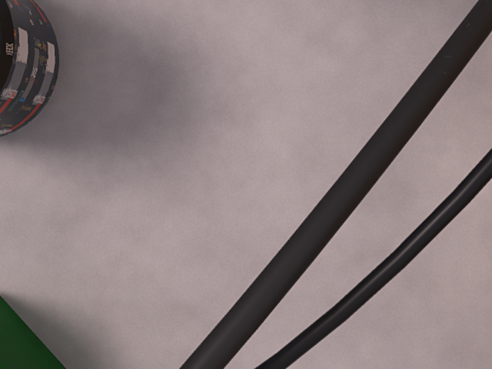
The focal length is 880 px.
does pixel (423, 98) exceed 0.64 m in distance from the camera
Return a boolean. false
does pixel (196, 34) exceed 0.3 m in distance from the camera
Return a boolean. true
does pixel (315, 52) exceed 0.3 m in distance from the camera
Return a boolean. true
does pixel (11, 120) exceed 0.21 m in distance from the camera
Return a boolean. true
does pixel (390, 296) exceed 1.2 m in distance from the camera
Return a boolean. false
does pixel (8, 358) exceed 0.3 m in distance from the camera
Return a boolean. true
